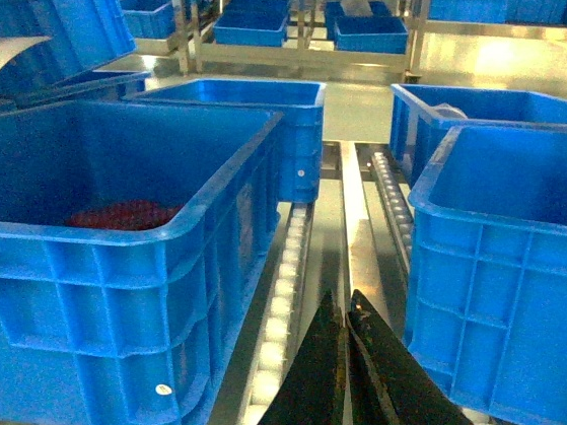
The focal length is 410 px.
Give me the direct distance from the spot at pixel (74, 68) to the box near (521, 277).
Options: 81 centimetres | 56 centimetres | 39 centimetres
81 centimetres
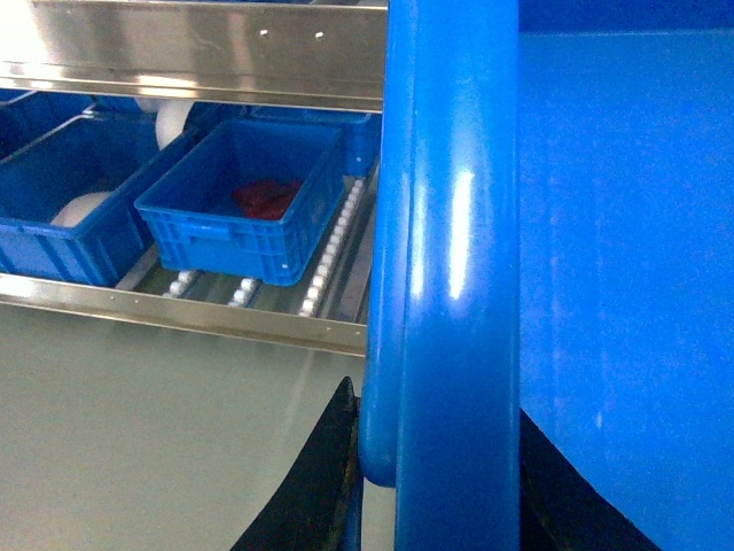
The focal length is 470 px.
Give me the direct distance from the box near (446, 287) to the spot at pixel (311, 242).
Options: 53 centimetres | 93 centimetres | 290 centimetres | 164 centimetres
93 centimetres
